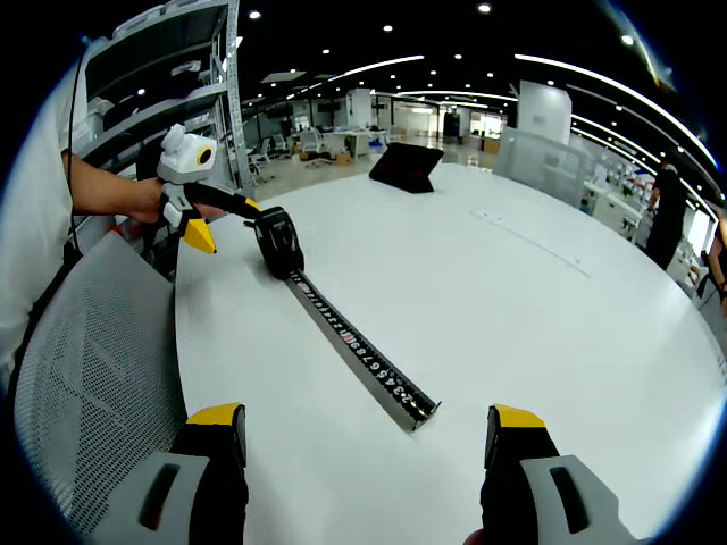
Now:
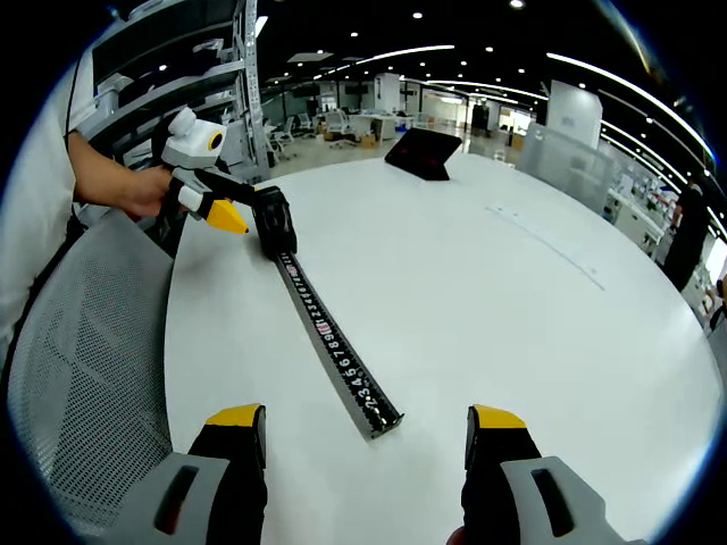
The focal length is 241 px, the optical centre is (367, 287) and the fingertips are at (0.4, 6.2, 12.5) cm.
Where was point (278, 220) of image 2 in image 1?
[287, 240]
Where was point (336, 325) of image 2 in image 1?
[359, 333]
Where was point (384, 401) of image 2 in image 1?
[419, 395]
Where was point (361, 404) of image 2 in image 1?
[399, 400]
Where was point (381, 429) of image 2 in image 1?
[422, 419]
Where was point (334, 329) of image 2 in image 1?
[358, 338]
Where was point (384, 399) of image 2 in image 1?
[418, 392]
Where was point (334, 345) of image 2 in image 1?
[362, 352]
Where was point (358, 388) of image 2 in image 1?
[392, 387]
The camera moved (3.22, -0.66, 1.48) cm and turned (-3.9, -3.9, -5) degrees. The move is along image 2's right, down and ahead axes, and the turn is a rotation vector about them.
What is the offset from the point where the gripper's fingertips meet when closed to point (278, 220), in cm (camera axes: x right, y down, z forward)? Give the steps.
In image 1: (287, 240)
Lens distortion: small
Corrected for the turn = (287, 240) rotated by (3.9, 3.9, 5) degrees = (309, 218)
Parallax in x = 309 - 278 = 31 px
Pixels from centre = 309 - 367 = -58 px
Depth = (focal length * move right - pixels from centre * move ahead) / parallax = (241 * 3.22 - (-58) * 1.48) / 31 = (776.02 - (-85.84)) / 31 = 861.86 / 31 = 27.8 cm
Right of the camera: about -11.0 cm
Down from the camera: about -8.4 cm
Offset = (right, down, depth) - fingertips = (-11.0, -8.4, 27.8) - (0.4, 6.2, 12.5) = (-11.4, -14.6, 15.3) cm
If I closed now, would that point be between the fingertips? no
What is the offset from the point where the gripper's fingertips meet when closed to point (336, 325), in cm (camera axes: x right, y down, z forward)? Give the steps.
In image 1: (359, 333)
Lens distortion: small
Corrected for the turn = (359, 333) rotated by (3.9, 3.9, 5) degrees = (372, 316)
Parallax in x = 372 - 336 = 36 px
Pixels from centre = 372 - 367 = 5 px
Depth = (focal length * move right - pixels from centre * move ahead) / parallax = (241 * 3.22 - 5 * 1.48) / 36 = (776.02 - 7.4) / 36 = 768.62 / 36 = 21.4 cm
Right of the camera = (x - centre x) * depth / focal length = (336 - 367) * 21.4 / 241 = -2.8 cm
Down from the camera = (y - centre y) * depth / focal length = (325 - 287) * 21.4 / 241 = 3.4 cm
Offset = (right, down, depth) - fingertips = (-2.8, 3.4, 21.4) - (0.4, 6.2, 12.5) = (-3.2, -2.8, 8.9) cm
If I closed now, would that point be between the fingertips? no
